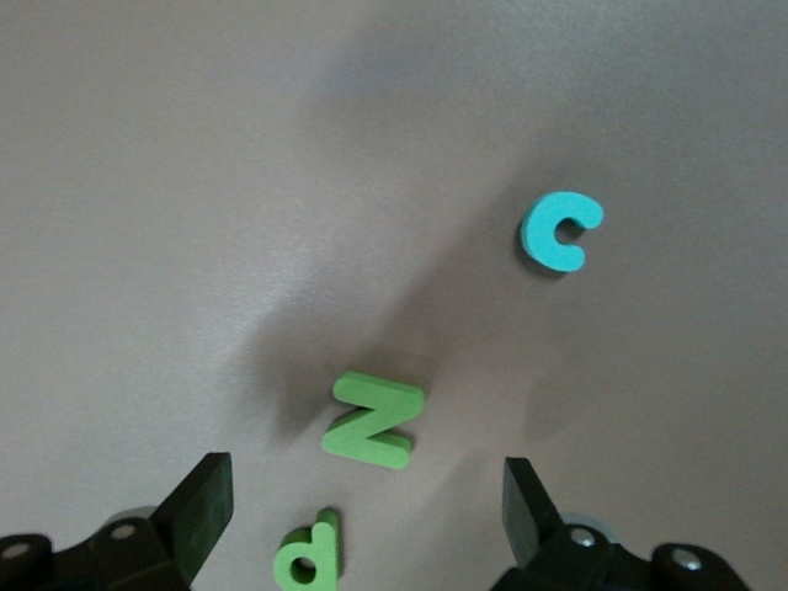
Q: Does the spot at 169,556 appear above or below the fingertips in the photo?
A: Below
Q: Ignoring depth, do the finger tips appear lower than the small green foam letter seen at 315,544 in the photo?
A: No
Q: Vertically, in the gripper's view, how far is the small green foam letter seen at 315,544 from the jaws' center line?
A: Down by 29 mm
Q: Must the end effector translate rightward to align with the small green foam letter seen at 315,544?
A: No
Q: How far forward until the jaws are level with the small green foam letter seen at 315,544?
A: Approximately 9 mm
